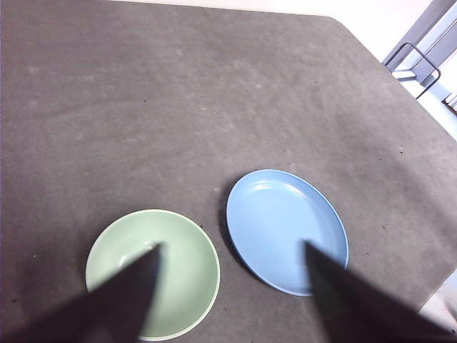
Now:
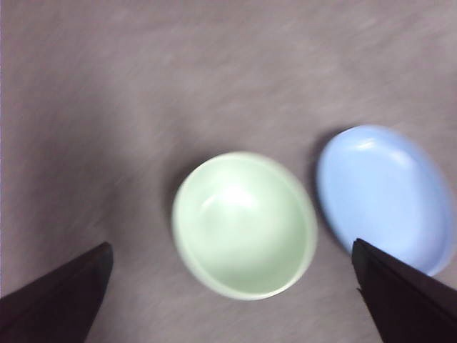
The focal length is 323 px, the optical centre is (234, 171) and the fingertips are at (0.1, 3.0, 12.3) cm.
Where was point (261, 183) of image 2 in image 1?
[173, 232]
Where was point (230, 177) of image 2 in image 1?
[143, 231]
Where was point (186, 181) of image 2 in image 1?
[96, 241]
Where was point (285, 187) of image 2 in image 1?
[194, 232]
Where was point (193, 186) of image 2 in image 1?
[107, 243]
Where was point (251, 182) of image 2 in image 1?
[164, 232]
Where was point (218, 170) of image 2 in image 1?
[131, 225]
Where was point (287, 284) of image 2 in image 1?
[200, 318]
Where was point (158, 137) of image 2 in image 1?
[72, 208]
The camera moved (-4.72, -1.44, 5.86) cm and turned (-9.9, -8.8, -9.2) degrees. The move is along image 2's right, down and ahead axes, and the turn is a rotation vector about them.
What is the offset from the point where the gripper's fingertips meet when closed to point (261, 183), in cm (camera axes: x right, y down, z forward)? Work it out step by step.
Same point in image 1: (173, 232)
Lens distortion: small
With the camera's turn undone = (173, 232) rotated by (9.9, 8.8, 9.2) degrees = (220, 169)
Shift in x = 220 - 261 = -41 px
Pixels from centre = 220 - 234 = -14 px
Depth = (focal length * move right - pixels from centre * move ahead) / shift = (323 * (-4.72) - (-14) * 5.86) / (-41) = (-1524.56 - (-82.04)) / (-41) = -1442.52 / (-41) = 35.2 cm
Right of the camera = (x - centre x) * depth / focal length = (261 - 234) * 35.2 / 323 = 2.9 cm
Down from the camera = (y - centre y) * depth / focal length = (183 - 171) * 35.2 / 323 = 1.3 cm
Offset = (right, down, depth) - fingertips = (2.9, 1.3, 35.2) - (0.1, 3.0, 12.3) = (2.8, -1.7, 22.9) cm
Is that point where the fingertips would close? no
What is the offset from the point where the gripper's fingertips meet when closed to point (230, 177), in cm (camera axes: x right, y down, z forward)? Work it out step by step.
Same point in image 1: (143, 231)
Lens distortion: small
With the camera's turn undone = (143, 231) rotated by (9.9, 8.8, 9.2) degrees = (192, 163)
Shift in x = 192 - 230 = -38 px
Pixels from centre = 192 - 234 = -42 px
Depth = (focal length * move right - pixels from centre * move ahead) / shift = (323 * (-4.72) - (-42) * 5.86) / (-38) = (-1524.56 - (-246.12)) / (-38) = -1278.44 / (-38) = 33.6 cm
Right of the camera = (x - centre x) * depth / focal length = (230 - 234) * 33.6 / 323 = -0.4 cm
Down from the camera = (y - centre y) * depth / focal length = (177 - 171) * 33.6 / 323 = 0.6 cm
Offset = (right, down, depth) - fingertips = (-0.4, 0.6, 33.6) - (0.1, 3.0, 12.3) = (-0.5, -2.4, 21.3) cm
Is that point where the fingertips would close? no
